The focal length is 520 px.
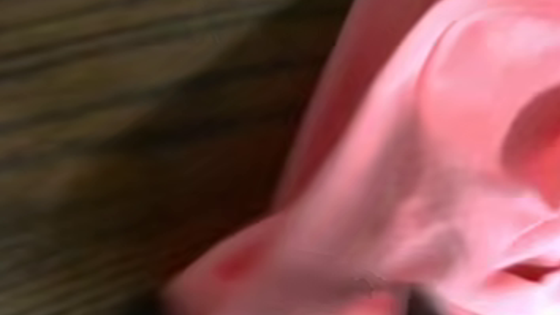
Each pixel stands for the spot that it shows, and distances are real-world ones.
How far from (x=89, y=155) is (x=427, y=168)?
0.243ft

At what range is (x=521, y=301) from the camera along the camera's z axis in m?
0.137

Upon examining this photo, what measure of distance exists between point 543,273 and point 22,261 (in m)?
0.128

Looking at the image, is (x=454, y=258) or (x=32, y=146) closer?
(x=32, y=146)

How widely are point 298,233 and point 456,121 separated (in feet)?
0.161

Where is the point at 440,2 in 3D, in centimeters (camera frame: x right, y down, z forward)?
(3.8, -3.7, 12.0)

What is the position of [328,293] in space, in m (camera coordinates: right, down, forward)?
(0.011, 0.029, 0.113)

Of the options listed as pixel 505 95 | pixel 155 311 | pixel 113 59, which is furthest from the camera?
pixel 505 95

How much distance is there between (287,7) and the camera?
11.7 cm

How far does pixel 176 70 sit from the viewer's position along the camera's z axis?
0.108m

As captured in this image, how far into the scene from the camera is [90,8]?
0.101 m

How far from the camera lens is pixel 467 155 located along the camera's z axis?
124 mm

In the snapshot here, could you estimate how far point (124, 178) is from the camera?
0.105 meters

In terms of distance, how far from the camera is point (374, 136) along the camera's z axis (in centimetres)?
11.4

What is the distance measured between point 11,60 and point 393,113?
7.9 centimetres

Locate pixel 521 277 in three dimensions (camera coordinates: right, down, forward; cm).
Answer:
(6.4, 3.2, 13.7)

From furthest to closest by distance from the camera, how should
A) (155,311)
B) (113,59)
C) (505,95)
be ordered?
(505,95)
(113,59)
(155,311)

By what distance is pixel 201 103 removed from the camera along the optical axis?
4.35 inches

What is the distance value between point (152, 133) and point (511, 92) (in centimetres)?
9.1

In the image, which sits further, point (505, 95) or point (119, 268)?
point (505, 95)

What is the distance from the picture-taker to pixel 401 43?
0.119 metres
